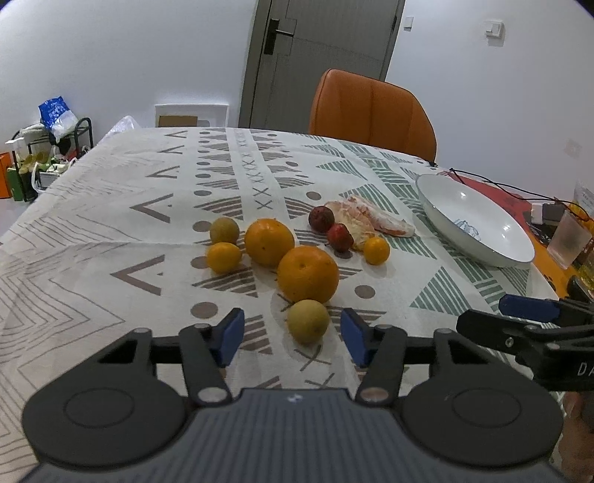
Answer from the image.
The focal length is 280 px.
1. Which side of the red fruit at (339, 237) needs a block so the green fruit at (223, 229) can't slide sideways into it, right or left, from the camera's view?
Left
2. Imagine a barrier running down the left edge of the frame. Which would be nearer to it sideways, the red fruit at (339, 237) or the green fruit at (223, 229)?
The green fruit
